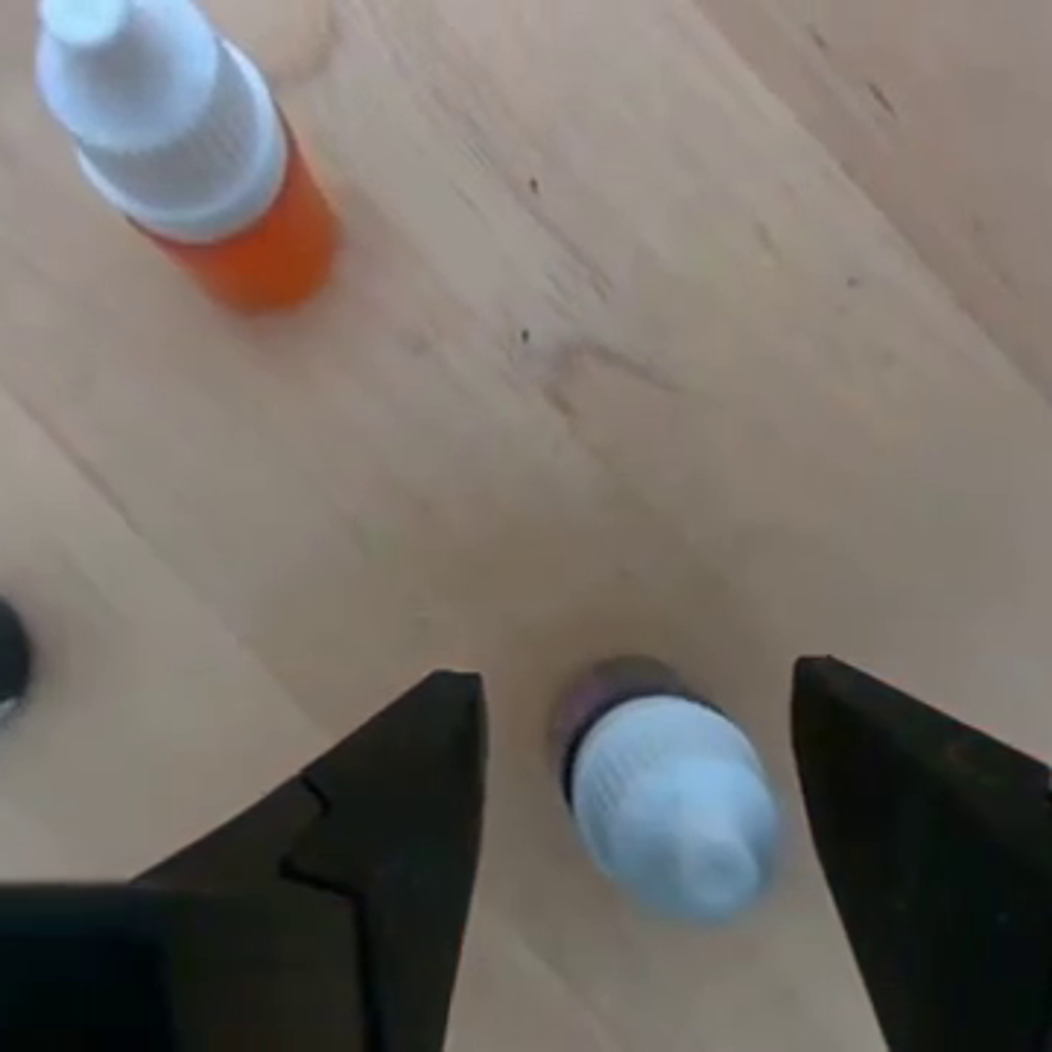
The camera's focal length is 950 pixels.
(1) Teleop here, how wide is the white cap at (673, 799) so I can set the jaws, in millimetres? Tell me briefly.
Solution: For the white cap at (673, 799), the width is 16 mm.
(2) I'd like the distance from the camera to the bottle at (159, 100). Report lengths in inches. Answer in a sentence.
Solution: The z-distance from the camera to the bottle at (159, 100) is 2.8 in.
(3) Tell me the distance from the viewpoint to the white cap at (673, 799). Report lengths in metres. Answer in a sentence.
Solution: The camera is separated from the white cap at (673, 799) by 0.074 m.
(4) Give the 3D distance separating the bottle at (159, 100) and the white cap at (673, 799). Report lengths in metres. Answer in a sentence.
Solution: The direct distance between the bottle at (159, 100) and the white cap at (673, 799) works out to 0.067 m.
